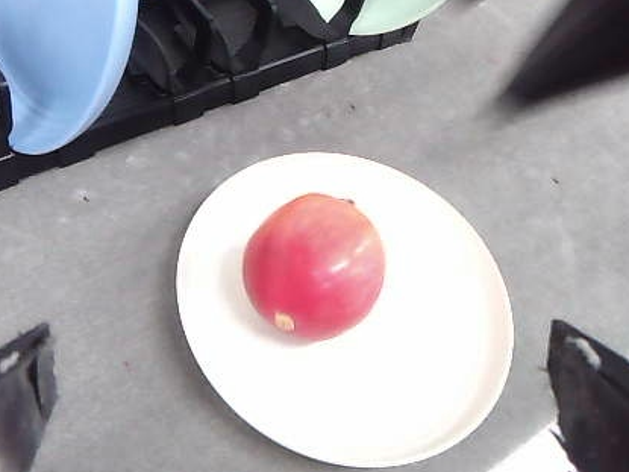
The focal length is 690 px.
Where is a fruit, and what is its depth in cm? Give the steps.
Location: (316, 255)
Endpoints: (266, 318), (367, 217)
Size in pixels = sqrt((367 - 266)^2 + (318 - 217)^2) = 143 px
Actual size: about 7.9 cm
Distance = focal length * actual size / size in pixels = 690 * 7.9 / 143 = 38.1 cm
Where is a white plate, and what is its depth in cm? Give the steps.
Location: (382, 395)
Endpoints: (188, 232), (502, 389)
Size in pixels = sqrt((502 - 188)^2 + (389 - 232)^2) = 351 px
Actual size: about 20.5 cm
Distance = focal length * actual size / size in pixels = 690 * 20.5 / 351 = 40.3 cm
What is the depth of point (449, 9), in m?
0.652
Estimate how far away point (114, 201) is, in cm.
43.7
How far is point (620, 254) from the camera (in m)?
0.509
